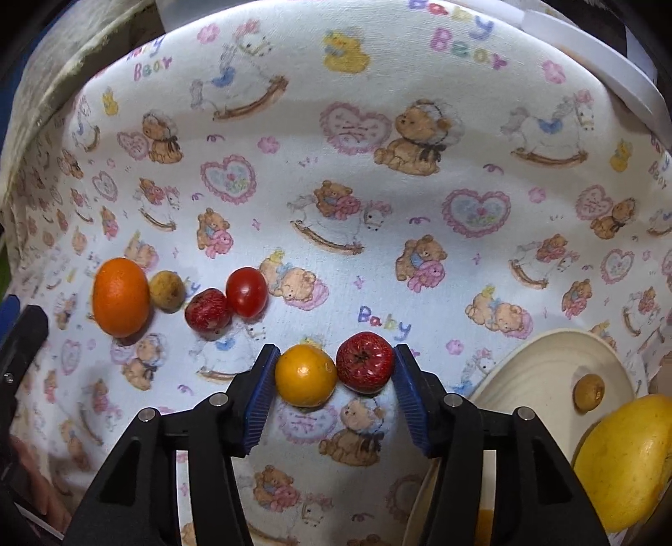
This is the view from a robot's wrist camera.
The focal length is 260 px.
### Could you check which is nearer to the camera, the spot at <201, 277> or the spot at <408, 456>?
the spot at <408, 456>

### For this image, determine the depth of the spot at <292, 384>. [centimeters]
9.9 centimeters

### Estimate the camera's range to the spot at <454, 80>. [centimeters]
6.3 centimeters

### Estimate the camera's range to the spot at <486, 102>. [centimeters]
6.5 centimeters

